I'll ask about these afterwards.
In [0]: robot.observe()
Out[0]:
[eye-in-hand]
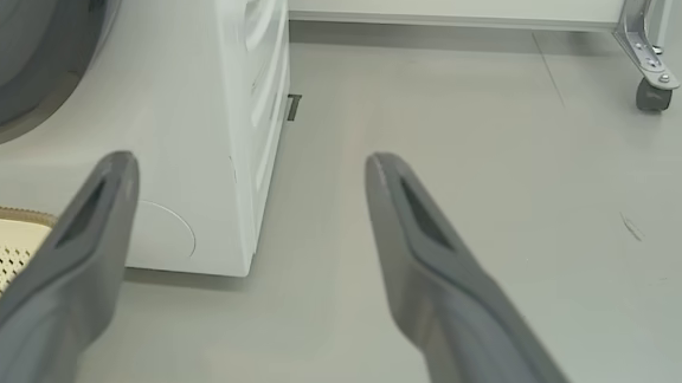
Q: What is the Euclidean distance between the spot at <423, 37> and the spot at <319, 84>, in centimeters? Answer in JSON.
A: {"estimate_cm": 25.4}
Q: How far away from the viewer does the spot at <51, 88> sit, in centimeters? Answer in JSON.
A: {"estimate_cm": 41.8}
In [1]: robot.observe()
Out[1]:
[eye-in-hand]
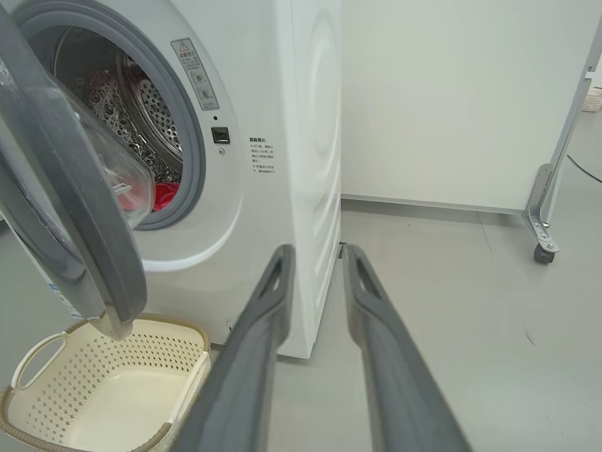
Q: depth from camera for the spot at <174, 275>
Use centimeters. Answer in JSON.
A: {"estimate_cm": 52.5}
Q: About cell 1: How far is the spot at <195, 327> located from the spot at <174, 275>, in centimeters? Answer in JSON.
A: {"estimate_cm": 9.4}
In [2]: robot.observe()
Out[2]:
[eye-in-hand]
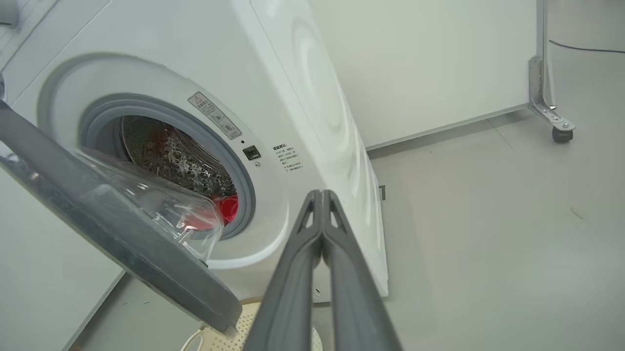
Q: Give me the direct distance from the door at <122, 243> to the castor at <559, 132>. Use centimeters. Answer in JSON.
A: {"estimate_cm": 96.8}
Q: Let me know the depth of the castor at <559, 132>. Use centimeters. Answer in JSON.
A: {"estimate_cm": 64.1}
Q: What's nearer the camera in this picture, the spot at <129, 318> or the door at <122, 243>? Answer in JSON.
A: {"estimate": "door at <122, 243>"}
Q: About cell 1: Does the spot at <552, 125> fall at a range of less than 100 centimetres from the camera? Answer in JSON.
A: {"estimate": true}
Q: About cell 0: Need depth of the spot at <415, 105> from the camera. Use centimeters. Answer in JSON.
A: {"estimate_cm": 94.0}
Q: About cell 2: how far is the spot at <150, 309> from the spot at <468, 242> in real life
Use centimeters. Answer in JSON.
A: {"estimate_cm": 108.0}
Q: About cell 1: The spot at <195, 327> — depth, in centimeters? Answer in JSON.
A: {"estimate_cm": 51.1}
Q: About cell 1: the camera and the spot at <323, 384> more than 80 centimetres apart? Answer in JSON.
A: {"estimate": false}
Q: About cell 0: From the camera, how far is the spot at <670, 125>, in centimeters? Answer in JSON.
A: {"estimate_cm": 91.7}
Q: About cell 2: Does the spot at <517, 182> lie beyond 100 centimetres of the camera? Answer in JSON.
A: {"estimate": false}
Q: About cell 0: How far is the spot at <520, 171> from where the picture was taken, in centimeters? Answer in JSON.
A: {"estimate_cm": 82.8}
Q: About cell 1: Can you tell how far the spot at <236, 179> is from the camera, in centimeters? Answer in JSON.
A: {"estimate_cm": 40.5}
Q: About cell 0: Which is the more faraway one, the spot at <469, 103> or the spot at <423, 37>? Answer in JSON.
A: {"estimate": "spot at <423, 37>"}
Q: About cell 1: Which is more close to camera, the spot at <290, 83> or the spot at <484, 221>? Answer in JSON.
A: {"estimate": "spot at <290, 83>"}
